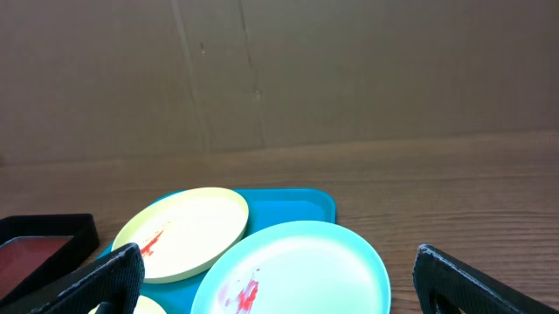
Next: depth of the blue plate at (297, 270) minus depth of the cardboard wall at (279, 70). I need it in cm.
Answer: Roughly -27.4 centimeters.
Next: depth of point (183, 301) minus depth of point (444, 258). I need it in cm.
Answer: Roughly 21.8 centimeters.
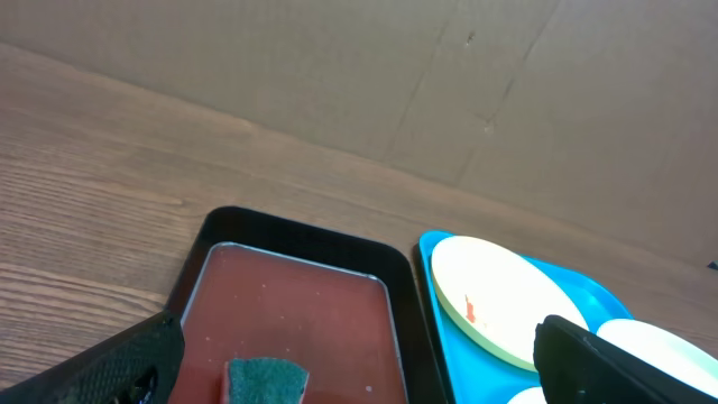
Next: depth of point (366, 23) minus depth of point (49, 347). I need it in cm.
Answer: Roughly 31.5 centimeters.
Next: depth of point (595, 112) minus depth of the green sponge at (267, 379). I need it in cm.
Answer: Roughly 41.3 centimeters.
